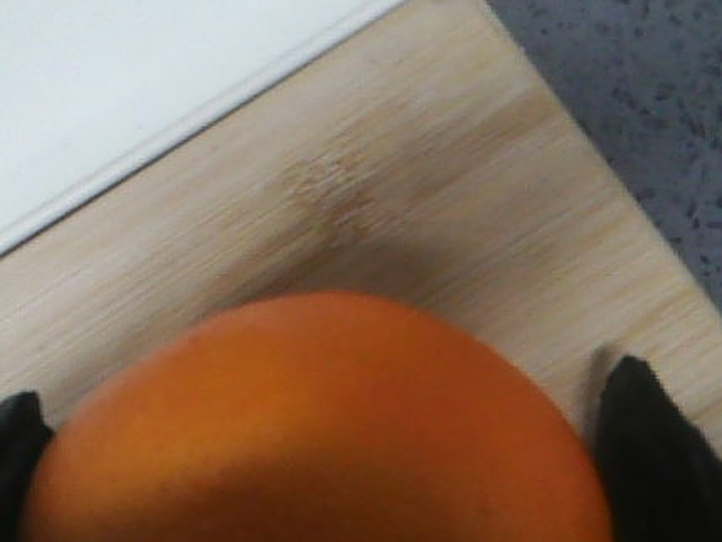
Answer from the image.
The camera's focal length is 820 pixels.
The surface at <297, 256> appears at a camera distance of 15cm.
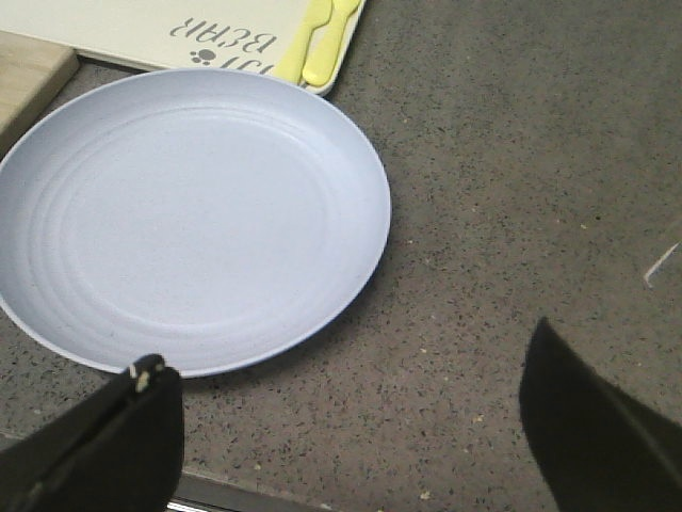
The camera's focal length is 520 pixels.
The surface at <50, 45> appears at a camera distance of 40cm.
